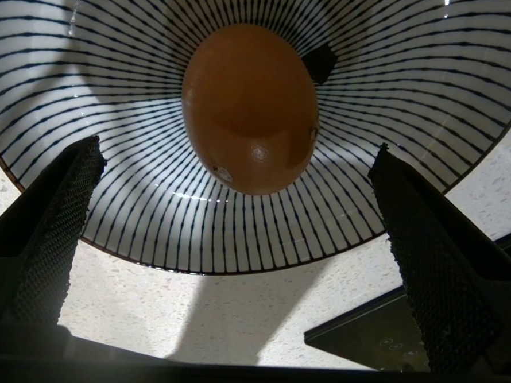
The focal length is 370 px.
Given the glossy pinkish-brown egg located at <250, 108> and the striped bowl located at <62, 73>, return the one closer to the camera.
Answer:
glossy pinkish-brown egg
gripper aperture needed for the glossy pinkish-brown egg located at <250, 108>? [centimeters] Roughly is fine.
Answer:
4
